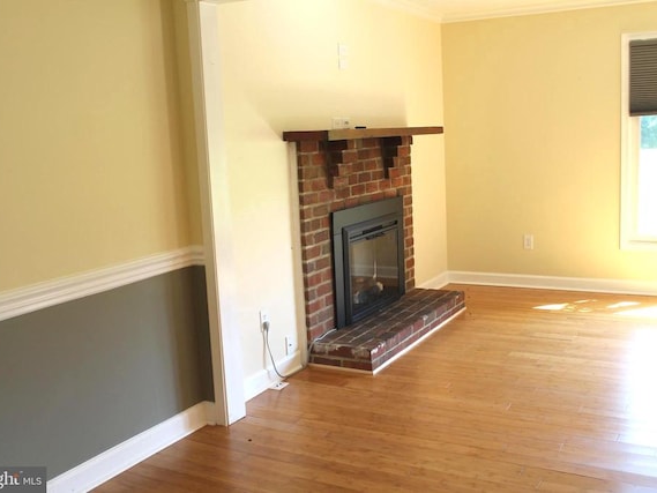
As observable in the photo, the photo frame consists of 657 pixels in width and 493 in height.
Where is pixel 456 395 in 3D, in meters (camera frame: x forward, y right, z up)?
(3.62, 0.66, -0.77)

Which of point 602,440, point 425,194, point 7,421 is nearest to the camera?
point 7,421

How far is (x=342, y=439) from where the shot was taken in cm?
317

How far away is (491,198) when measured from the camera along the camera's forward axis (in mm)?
6036

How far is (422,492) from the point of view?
2.66 metres

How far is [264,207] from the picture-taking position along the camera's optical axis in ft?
12.6

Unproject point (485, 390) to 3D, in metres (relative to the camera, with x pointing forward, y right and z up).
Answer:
(3.67, 0.82, -0.76)

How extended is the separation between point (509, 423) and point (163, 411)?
1.59m

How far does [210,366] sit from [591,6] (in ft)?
13.4

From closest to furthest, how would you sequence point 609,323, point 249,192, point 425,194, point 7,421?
point 7,421, point 249,192, point 609,323, point 425,194

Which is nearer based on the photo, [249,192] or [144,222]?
[144,222]

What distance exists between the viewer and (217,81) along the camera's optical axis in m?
3.25

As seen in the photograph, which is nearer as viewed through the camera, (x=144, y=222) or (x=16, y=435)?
(x=16, y=435)

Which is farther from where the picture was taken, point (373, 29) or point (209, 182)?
point (373, 29)

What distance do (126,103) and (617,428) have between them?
8.41 ft

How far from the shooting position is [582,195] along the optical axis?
567 centimetres

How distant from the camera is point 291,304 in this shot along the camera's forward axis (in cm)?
408

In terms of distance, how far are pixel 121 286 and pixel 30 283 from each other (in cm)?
43

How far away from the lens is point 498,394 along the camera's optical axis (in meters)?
3.61

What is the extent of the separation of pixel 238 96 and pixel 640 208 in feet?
11.6

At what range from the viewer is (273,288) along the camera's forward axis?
12.9 feet

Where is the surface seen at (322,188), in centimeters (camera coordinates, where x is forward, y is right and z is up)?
(425, -3, 35)

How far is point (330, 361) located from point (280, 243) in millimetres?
769
